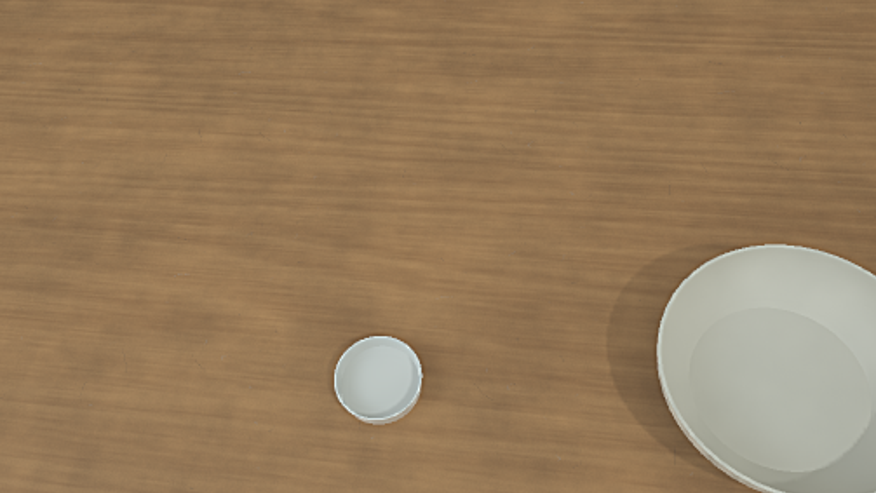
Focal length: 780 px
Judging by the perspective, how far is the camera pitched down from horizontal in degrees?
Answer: Approx. 60 deg
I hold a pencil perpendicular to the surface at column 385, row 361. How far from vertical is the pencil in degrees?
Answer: Approx. 0 deg
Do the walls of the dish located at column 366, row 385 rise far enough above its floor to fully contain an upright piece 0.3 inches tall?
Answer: Yes
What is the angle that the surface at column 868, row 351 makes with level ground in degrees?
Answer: Approx. 41 deg
